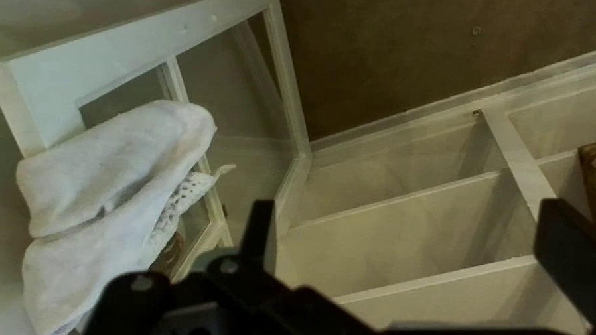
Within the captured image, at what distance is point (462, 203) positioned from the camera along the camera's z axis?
957 millimetres

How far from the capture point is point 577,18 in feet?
3.710

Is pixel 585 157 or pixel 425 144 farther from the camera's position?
pixel 425 144

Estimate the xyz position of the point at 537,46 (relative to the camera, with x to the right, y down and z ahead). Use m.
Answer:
(0.595, -0.300, 1.177)

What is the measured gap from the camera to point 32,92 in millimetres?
390

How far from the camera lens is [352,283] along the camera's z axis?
1080 mm

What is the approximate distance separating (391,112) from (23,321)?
40.40 inches

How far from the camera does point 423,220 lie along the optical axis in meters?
0.988

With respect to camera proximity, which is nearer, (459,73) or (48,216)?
(48,216)

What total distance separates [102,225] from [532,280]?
22.87 inches

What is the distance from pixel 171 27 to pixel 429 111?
0.840 m

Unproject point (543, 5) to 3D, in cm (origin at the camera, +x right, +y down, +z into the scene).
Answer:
(58.8, -38.9, 113.4)

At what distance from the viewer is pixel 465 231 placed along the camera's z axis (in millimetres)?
980

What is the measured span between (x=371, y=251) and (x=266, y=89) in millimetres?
508

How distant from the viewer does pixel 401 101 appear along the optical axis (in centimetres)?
130.7

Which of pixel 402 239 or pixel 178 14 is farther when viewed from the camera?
pixel 402 239

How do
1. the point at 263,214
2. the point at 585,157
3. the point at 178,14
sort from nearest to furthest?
the point at 263,214 < the point at 178,14 < the point at 585,157

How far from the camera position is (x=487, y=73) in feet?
4.038

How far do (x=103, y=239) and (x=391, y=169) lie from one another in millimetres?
939

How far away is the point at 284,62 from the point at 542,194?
2.193 feet

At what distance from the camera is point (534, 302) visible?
2.312ft

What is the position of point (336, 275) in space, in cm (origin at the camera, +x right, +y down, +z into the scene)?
(8.5, 23.9, 108.0)

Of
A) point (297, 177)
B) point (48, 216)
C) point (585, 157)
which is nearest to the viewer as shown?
point (48, 216)
